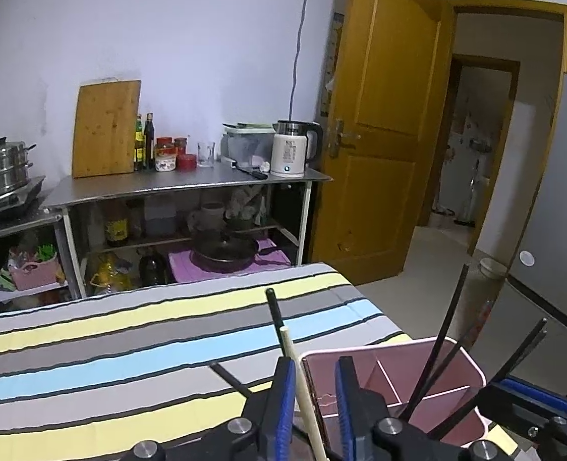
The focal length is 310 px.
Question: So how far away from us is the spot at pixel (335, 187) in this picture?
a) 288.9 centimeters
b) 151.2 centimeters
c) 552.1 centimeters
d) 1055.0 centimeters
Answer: b)

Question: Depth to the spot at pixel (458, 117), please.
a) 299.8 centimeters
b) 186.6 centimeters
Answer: a)

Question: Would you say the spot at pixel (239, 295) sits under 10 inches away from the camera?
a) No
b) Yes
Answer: a)

